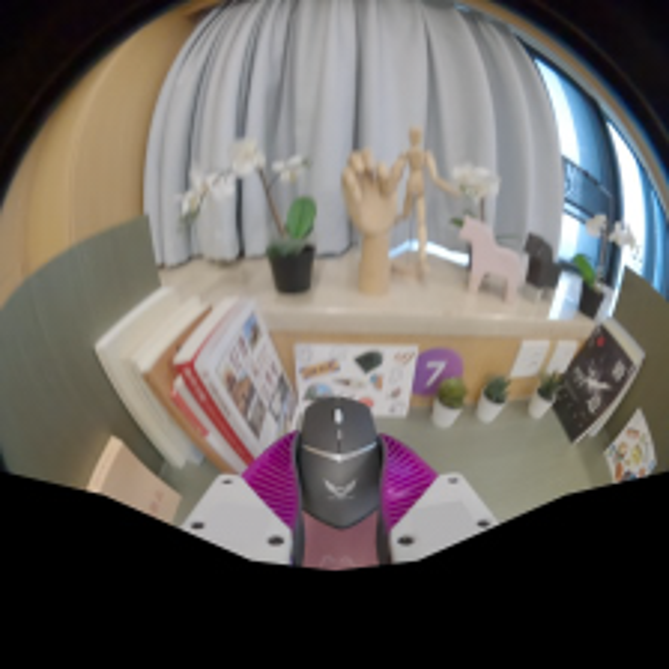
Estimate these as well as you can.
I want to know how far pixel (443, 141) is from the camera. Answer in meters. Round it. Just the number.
0.57

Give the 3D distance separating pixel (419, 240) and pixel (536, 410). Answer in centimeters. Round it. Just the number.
45

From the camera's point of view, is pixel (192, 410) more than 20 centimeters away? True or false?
true

